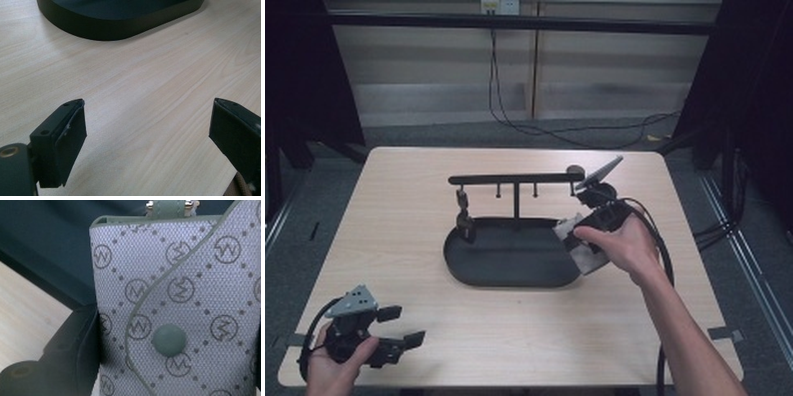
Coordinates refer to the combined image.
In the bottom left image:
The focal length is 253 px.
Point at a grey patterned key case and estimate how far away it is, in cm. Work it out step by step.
Position in the image: (179, 342)
Edges: (101, 320), (259, 320)
Apparent size = 259 - 101 = 158 px
Actual size ≈ 5.1 cm
Distance from the camera = focal length * actual size / apparent size = 253 * 5.1 / 158 = 8.2 cm
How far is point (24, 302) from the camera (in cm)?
24.1
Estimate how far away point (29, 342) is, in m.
0.24
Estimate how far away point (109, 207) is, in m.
0.22
